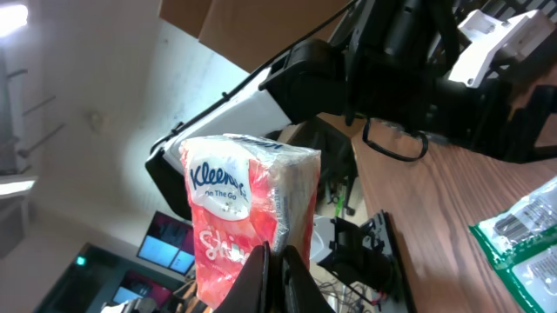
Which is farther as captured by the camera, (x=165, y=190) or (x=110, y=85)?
(x=110, y=85)

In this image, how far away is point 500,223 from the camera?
37.8cm

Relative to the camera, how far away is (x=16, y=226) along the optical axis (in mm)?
3608

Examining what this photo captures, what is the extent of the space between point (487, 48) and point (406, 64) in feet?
0.280

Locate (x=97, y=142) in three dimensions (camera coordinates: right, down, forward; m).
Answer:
(-1.966, -0.152, 3.098)

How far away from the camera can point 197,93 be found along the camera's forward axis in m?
2.660

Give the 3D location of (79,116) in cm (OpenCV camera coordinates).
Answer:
(-206.4, -42.0, 294.4)

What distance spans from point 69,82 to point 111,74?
48.7 cm

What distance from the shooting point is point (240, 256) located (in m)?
0.117

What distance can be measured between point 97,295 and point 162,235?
9.923 ft

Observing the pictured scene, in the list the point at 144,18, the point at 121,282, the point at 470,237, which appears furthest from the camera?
the point at 121,282

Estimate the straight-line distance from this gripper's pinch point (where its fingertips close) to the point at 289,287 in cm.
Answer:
3.0

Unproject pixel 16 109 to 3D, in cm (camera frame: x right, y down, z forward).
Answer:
(-270.2, -48.8, 290.8)

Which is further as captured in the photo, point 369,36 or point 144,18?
point 144,18

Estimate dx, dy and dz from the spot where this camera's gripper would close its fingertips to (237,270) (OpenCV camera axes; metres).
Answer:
(-0.016, 0.014, 0.025)

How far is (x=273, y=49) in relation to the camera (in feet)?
2.904

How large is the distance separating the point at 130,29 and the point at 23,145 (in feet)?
6.656

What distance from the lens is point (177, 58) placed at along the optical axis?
8.262 ft

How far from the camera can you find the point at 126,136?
3016mm

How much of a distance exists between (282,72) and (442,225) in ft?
1.339

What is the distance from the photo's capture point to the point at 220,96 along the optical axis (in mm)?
2649

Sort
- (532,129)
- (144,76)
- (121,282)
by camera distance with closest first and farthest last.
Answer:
(532,129) < (144,76) < (121,282)

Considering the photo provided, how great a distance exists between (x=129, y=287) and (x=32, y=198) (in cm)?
172.6

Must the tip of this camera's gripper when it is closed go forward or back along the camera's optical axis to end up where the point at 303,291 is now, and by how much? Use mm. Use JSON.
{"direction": "back", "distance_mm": 33}

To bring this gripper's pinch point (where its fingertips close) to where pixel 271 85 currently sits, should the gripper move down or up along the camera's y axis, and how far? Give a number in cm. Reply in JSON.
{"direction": "up", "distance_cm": 10.3}

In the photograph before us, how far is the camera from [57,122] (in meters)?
3.012

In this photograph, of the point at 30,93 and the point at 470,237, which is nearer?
the point at 470,237
